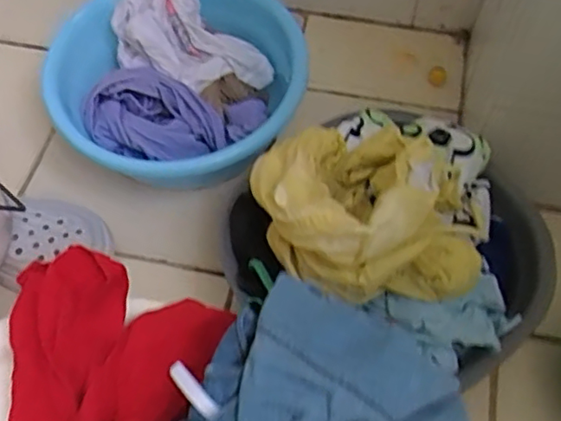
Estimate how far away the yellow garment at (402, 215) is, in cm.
51.5
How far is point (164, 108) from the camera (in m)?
0.685
